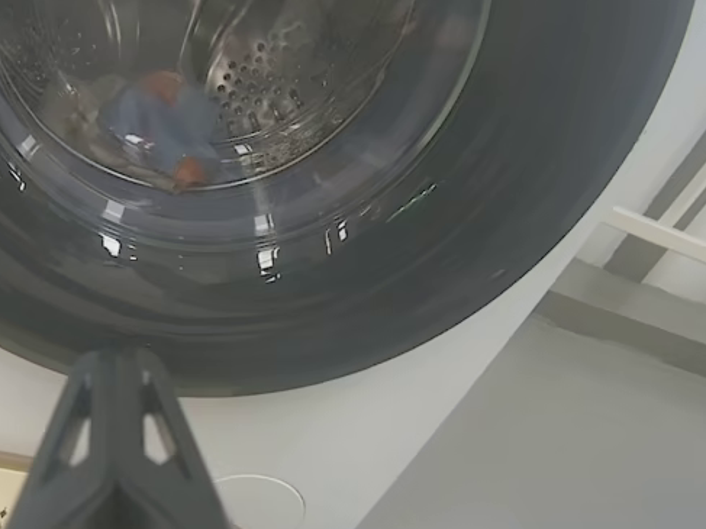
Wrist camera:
**Question:** At what distance from the camera does the spot at pixel column 482, row 505 appear? (in inches)
**Answer:** About 36.2 inches.

**Question:** At what distance from the camera does the spot at pixel column 51, row 190 appear? (in inches)
**Answer:** About 15.5 inches.

**Question:** camera to the spot at pixel column 595, row 428 distance pls
(in inches)
**Answer:** About 48.3 inches.

**Question:** How far away from the viewer does the spot at pixel column 466, row 136 sit? (in inches)
**Answer:** About 16.9 inches.

**Question:** From the viewpoint of this shot, is the spot at pixel column 537, row 109 under 7 inches away? (Y/N)
**Answer:** N.

**Question:** I need the actual distance from the spot at pixel column 595, row 428 to the spot at pixel column 537, row 109, not the on-screen one. (in inches)
**Answer:** About 35.8 inches.

**Question:** Depth estimate for the spot at pixel column 350, row 203, please. (in inches)
**Answer:** About 18.1 inches.

**Question:** Say whether the spot at pixel column 458, row 307 is located less than 8 inches from the camera that shot this. (Y/N)
**Answer:** N.

